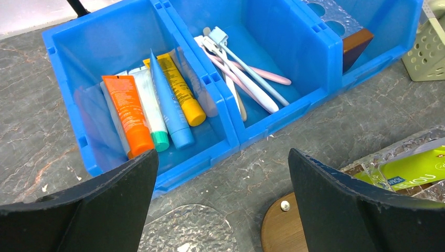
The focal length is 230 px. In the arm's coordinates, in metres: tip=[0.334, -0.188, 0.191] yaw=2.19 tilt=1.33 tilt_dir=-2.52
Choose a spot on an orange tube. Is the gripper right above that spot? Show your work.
Orange tube: pixel (128, 113)
Going straight down, the gripper lands at: (227, 196)
Error right in the image ~ -0.128 m
Error up in the image ~ 0.098 m
Image right, in the arm's axes = (cos(yaw), sin(yaw)) = (cos(2.19), sin(2.19)) = (-0.580, 0.814)
Image up, in the arm's axes = (-sin(yaw), cos(yaw)) = (-0.814, -0.580)
Move = error right * image right + error up * image up = -0.128 * (-0.580, 0.814) + 0.098 * (-0.814, -0.580) = (-0.006, -0.161) m
Goal = tip + move = (0.334, -0.188) + (-0.006, -0.161) = (0.328, -0.349) m
Distance to move = sqrt((-0.006)**2 + (-0.161)**2) = 0.161 m
Lined up (within 0.02 m)? 0.161 >= 0.02, so no
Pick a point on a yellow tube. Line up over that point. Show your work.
Yellow tube: pixel (181, 89)
Going straight down, the gripper lands at: (227, 196)
Error right in the image ~ -0.067 m
Error up in the image ~ 0.150 m
Image right, in the arm's axes = (cos(yaw), sin(yaw)) = (cos(2.19), sin(2.19)) = (-0.580, 0.814)
Image up, in the arm's axes = (-sin(yaw), cos(yaw)) = (-0.814, -0.580)
Move = error right * image right + error up * image up = -0.067 * (-0.580, 0.814) + 0.150 * (-0.814, -0.580) = (-0.083, -0.142) m
Goal = tip + move = (0.334, -0.188) + (-0.083, -0.142) = (0.251, -0.330) m
Distance to move = sqrt((-0.083)**2 + (-0.142)**2) = 0.164 m
Already lined up (within 0.02 m)? 0.164 >= 0.02, so no
